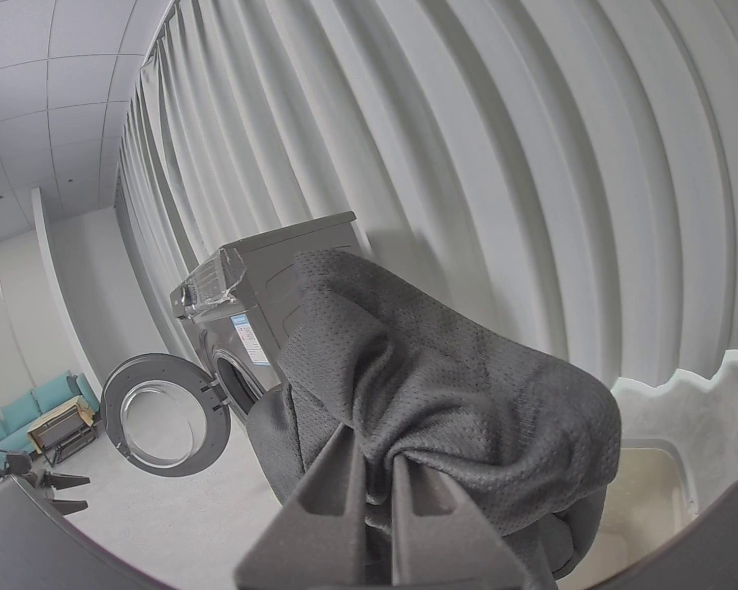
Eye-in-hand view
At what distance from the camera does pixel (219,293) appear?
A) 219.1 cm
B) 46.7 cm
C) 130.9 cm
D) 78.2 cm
B)
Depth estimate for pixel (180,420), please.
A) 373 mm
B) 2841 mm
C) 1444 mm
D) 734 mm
D)
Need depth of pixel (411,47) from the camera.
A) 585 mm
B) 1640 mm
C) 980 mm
A)
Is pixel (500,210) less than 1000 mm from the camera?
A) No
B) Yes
B)
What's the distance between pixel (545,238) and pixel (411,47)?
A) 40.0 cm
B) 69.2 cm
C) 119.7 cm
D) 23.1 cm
B)
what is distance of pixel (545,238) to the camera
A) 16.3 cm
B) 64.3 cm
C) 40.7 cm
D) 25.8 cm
B)
